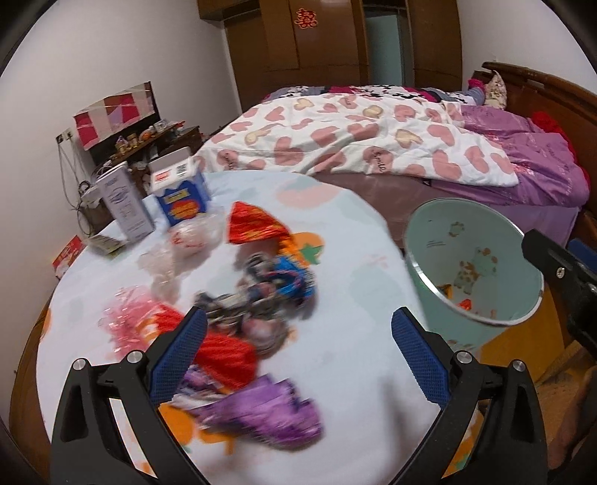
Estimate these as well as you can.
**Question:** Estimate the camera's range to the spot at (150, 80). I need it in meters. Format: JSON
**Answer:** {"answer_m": 1.651}

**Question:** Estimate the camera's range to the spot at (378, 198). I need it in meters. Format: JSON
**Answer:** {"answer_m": 0.721}

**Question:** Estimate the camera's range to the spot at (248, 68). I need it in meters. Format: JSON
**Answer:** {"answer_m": 2.961}

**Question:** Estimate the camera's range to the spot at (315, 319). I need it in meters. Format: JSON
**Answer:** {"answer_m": 0.188}

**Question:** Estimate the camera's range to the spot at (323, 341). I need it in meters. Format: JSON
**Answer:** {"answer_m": 0.171}

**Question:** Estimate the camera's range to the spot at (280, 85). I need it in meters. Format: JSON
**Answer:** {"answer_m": 2.778}

